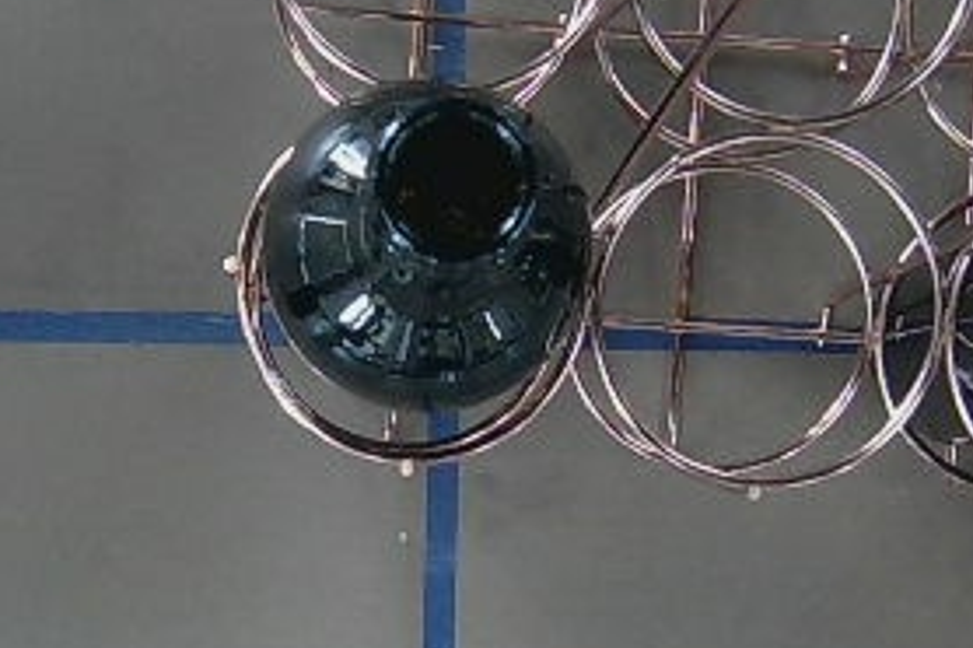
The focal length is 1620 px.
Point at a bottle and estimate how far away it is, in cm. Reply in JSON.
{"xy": [425, 225], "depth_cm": 25.0}
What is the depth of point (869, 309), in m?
0.452
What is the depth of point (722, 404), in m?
0.509
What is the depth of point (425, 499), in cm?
51.0
